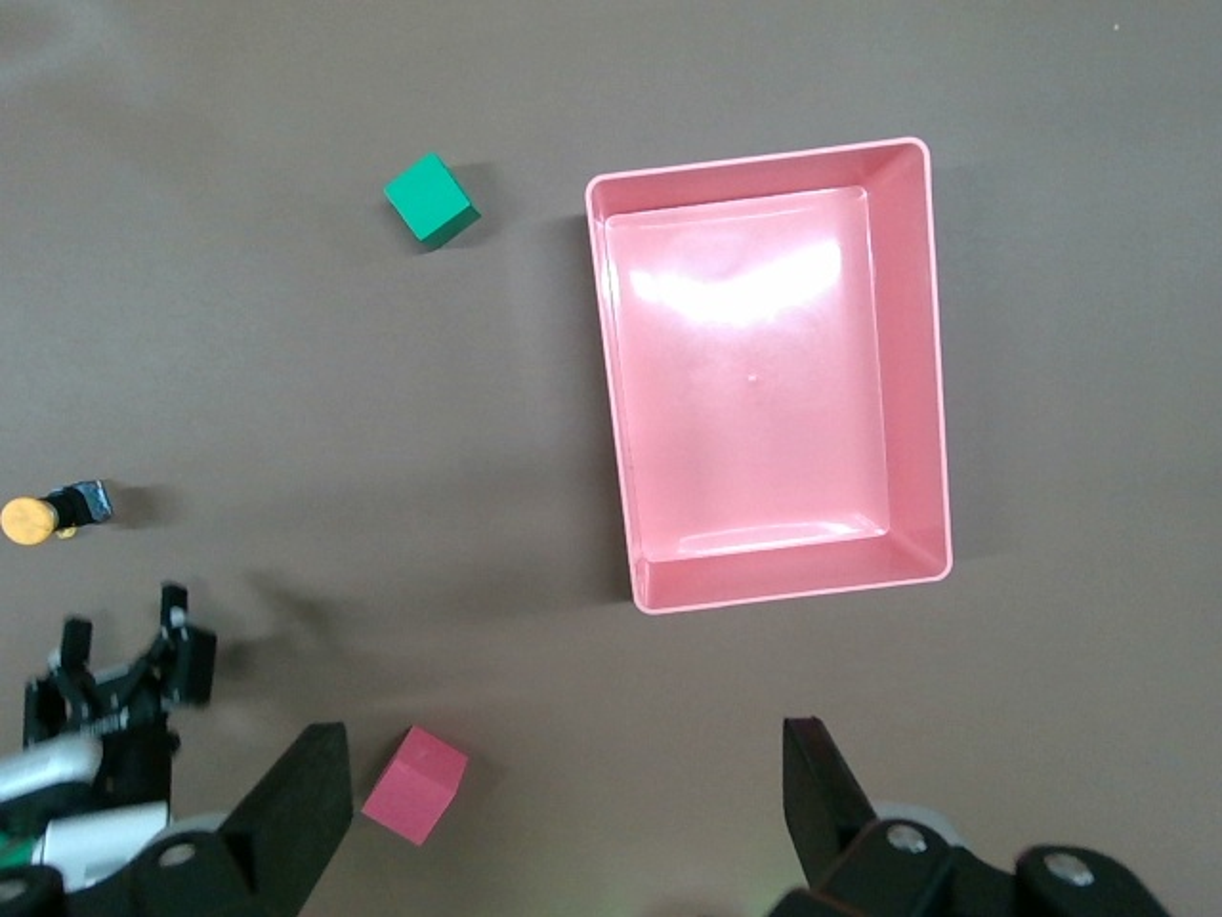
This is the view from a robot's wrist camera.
Given the pink tray near column 770, row 285 and the green cube near column 426, row 195, the object that is smaller in reality is the green cube.
With the camera unmoved, the horizontal direction the green cube near column 426, row 195 must move in to be centred is right.
The green cube near column 426, row 195 reaches the pink tray near column 770, row 285 after moving, by the camera's directions, 273 mm to the right, 55 mm down and 59 mm forward.
